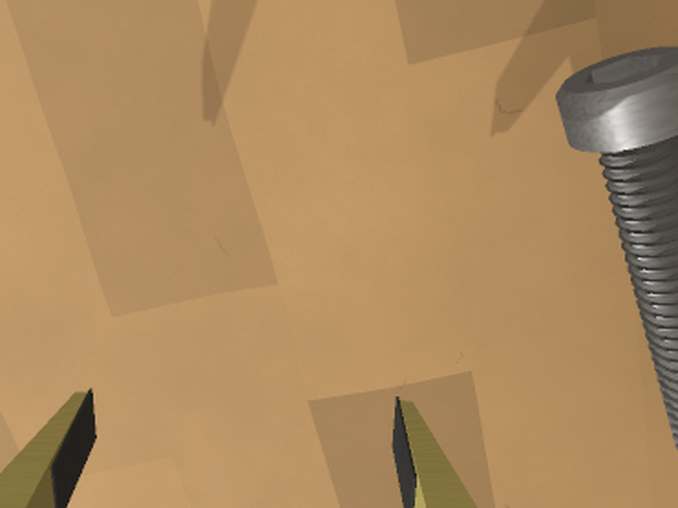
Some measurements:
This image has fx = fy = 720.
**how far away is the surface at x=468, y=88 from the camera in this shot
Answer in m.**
Looks like 0.188 m.

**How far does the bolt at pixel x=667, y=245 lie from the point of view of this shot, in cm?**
Roughly 18.2 cm from the viewpoint.

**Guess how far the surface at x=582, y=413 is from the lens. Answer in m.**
Depth: 0.228 m.

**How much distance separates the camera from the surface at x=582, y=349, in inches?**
Its depth is about 8.6 in.

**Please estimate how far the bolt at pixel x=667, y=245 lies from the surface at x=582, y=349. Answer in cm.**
I get 4.9 cm.

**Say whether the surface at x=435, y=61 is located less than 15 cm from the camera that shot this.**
No.

